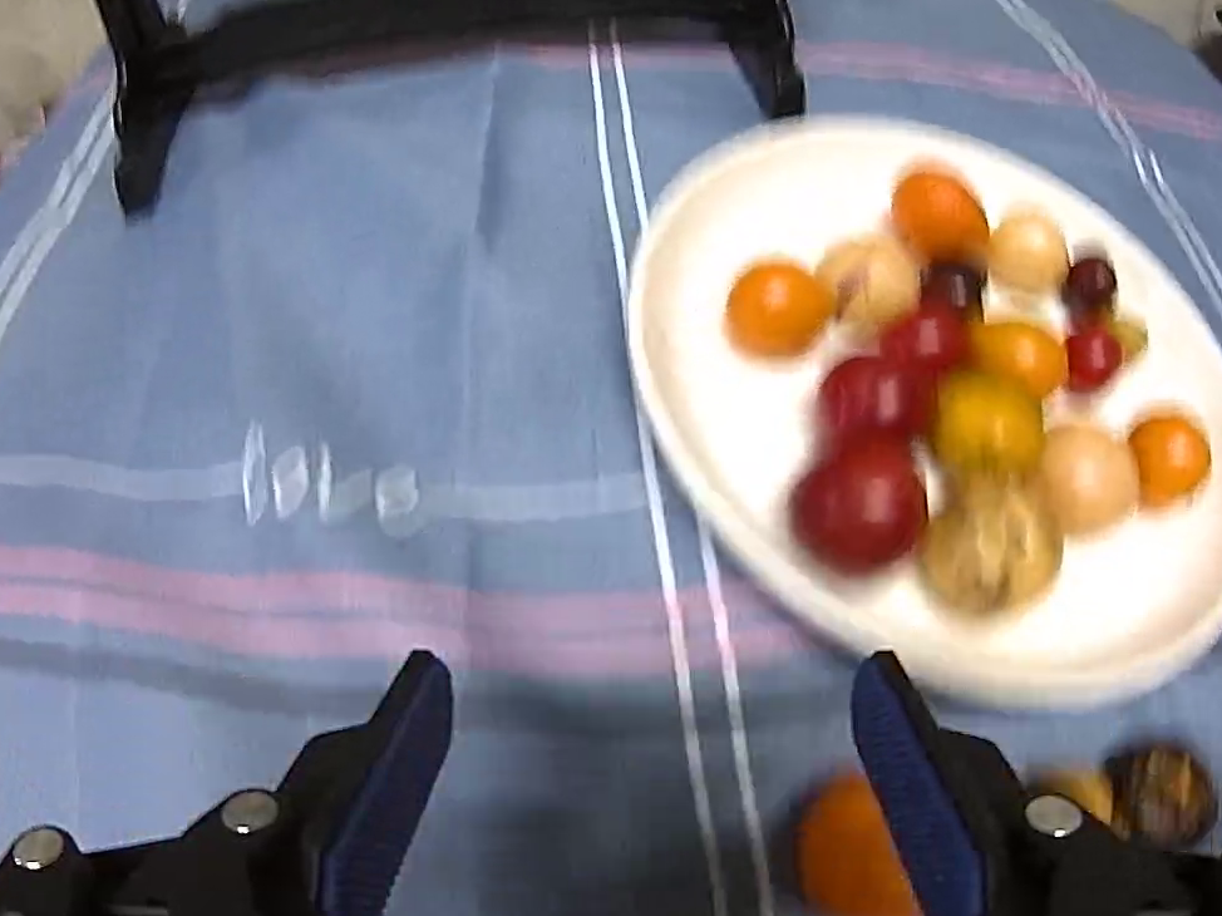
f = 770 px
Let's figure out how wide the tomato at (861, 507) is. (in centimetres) 3.8 centimetres
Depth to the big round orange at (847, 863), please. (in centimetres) 16.3 centimetres
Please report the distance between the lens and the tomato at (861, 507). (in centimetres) 19.8 centimetres
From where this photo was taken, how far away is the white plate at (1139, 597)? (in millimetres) 226 millimetres
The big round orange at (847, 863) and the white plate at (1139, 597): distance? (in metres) 0.147 metres
